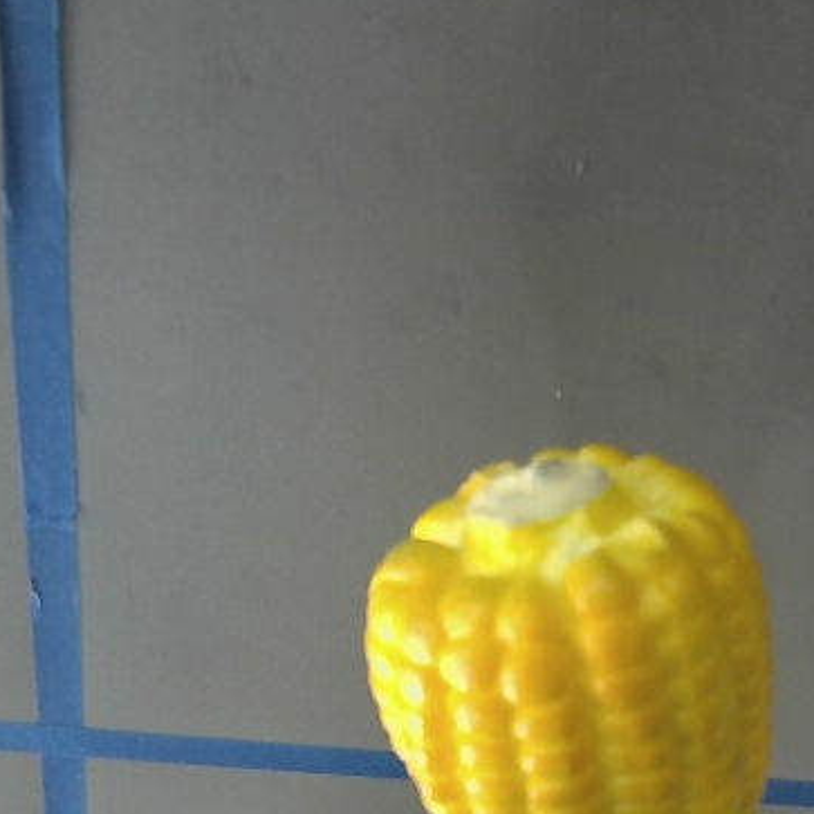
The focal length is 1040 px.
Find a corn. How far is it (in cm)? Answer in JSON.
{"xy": [568, 635], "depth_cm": 11.0}
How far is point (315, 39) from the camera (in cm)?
16.4
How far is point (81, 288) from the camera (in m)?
0.183
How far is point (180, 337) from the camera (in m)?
0.190
